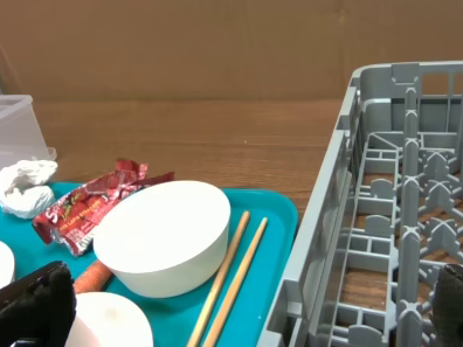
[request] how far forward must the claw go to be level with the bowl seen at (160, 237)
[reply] ~19.3 centimeters
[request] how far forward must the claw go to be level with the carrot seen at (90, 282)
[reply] ~16.9 centimeters
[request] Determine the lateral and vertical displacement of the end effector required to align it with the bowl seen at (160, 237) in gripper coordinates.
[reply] 8.1 centimeters left and 13.9 centimeters down
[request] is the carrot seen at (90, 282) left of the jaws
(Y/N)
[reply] Y
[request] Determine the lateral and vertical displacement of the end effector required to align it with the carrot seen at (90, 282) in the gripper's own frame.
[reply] 13.8 centimeters left and 16.7 centimeters down
